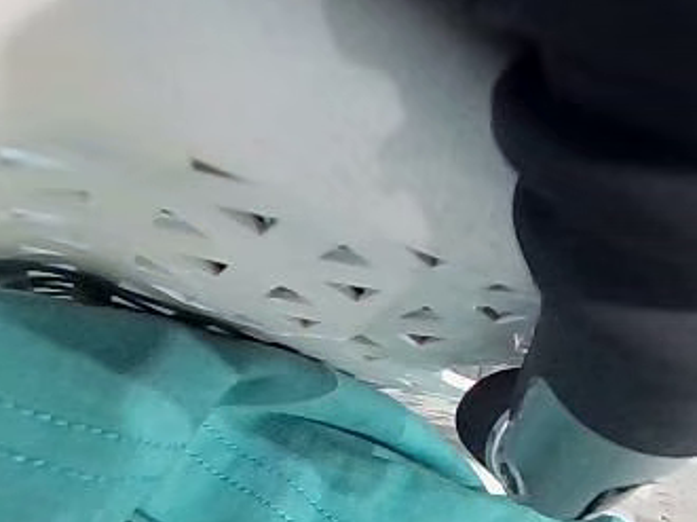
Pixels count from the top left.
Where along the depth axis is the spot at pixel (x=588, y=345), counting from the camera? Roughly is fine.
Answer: Approximately 68 mm.
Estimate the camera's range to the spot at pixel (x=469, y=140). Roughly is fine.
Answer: Approximately 63 mm.
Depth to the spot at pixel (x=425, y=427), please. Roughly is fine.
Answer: Approximately 134 mm.
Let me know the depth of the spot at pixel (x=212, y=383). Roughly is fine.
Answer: Approximately 113 mm.
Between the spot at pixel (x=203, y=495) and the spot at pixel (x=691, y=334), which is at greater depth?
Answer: The spot at pixel (x=203, y=495).
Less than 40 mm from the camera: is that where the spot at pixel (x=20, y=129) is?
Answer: No.
